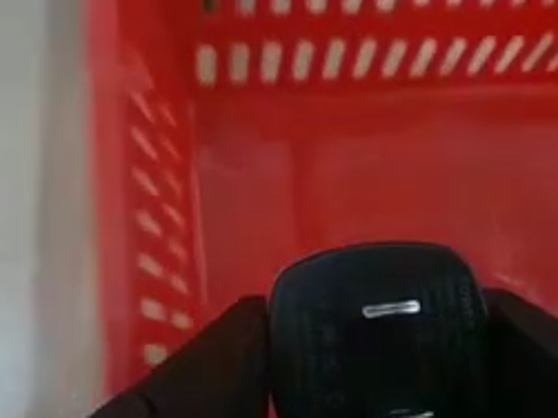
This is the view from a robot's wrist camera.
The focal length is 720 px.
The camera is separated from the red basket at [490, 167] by one hundred seventy-two millimetres.
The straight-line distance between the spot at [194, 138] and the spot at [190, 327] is forty-four millimetres.
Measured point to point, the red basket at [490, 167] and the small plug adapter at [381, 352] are ninety-three millimetres apart.
